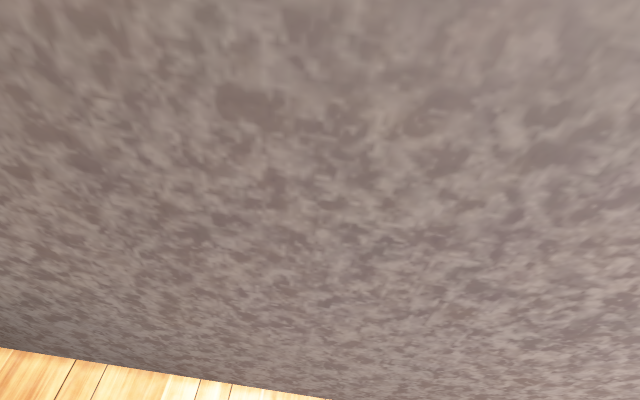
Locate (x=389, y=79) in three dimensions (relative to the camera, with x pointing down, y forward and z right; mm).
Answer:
(-159, 498, 92)

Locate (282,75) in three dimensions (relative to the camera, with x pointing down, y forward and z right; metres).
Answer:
(-0.169, 0.511, -0.051)

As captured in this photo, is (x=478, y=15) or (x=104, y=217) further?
(x=104, y=217)

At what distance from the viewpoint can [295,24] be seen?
460 millimetres

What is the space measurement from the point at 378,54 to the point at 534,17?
0.18 meters

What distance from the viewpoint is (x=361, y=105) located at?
0.53 m

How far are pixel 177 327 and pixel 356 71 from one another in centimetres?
102.6

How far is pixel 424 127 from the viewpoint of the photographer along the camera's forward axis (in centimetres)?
54.6

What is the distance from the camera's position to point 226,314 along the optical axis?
107.8 centimetres

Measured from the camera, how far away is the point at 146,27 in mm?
484

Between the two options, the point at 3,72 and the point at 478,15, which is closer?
the point at 478,15

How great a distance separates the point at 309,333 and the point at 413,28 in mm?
900

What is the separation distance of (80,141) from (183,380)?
4.069ft

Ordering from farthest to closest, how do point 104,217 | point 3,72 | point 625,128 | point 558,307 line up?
1. point 558,307
2. point 104,217
3. point 3,72
4. point 625,128

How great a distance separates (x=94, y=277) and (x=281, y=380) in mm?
800

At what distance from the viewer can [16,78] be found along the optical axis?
56.5 cm

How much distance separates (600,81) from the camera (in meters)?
0.47

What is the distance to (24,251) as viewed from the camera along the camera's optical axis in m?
0.95

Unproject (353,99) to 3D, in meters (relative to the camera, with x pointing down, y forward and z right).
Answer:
(-0.140, 0.526, 0.047)

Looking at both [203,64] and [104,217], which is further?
[104,217]

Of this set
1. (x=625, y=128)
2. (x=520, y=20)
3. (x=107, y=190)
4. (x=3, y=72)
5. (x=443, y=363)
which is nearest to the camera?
(x=520, y=20)

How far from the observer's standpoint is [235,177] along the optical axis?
26.21 inches

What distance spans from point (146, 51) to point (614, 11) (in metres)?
0.56
